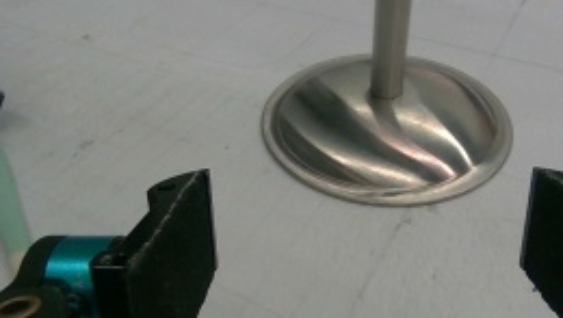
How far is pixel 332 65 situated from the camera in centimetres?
32.5

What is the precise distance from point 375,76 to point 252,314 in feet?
0.482

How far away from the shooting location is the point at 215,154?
268mm

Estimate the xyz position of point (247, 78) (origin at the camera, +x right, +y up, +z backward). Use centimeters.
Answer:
(-2.2, 5.4, -32.7)

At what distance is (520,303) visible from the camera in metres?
0.182

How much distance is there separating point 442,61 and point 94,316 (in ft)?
1.005

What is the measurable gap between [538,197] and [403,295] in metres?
0.109

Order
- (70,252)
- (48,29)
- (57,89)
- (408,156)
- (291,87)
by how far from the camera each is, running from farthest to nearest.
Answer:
(48,29) > (57,89) > (291,87) > (408,156) > (70,252)

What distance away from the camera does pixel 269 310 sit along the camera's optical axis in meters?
0.191

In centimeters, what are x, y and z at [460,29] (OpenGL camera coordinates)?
(14.1, 10.2, -36.4)

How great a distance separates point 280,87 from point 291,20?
4.17 inches

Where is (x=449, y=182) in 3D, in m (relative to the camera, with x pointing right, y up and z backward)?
(0.085, -0.012, -0.232)

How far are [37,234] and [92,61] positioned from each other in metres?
0.167

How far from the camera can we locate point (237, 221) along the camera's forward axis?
22.9 cm

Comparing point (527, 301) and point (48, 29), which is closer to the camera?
point (527, 301)

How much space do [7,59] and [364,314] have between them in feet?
1.088

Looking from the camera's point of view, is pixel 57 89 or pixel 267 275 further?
pixel 57 89

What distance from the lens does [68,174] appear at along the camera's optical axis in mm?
266

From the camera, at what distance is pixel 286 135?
0.271 m

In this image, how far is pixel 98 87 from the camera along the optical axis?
33.1 cm

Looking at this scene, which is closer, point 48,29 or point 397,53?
point 397,53

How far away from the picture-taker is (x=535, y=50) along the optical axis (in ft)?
1.089

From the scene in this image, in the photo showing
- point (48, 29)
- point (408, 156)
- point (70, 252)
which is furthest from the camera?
point (48, 29)
